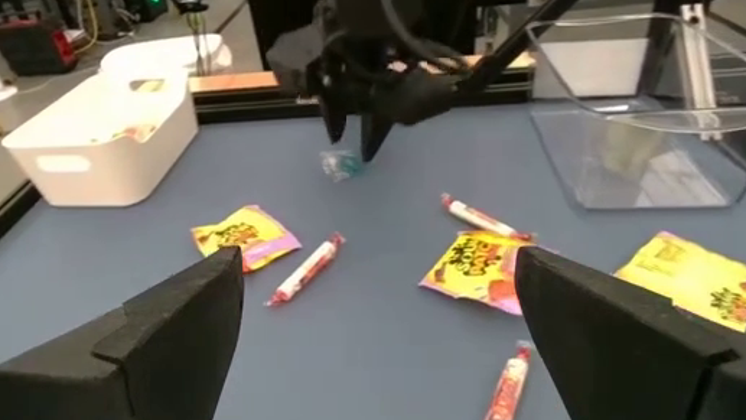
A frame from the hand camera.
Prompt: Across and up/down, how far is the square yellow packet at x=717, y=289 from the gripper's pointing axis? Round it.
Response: It's 24 cm to the right and 11 cm down in the gripper's frame.

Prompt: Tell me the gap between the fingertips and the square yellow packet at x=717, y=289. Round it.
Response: The square yellow packet at x=717, y=289 is 31 cm away.

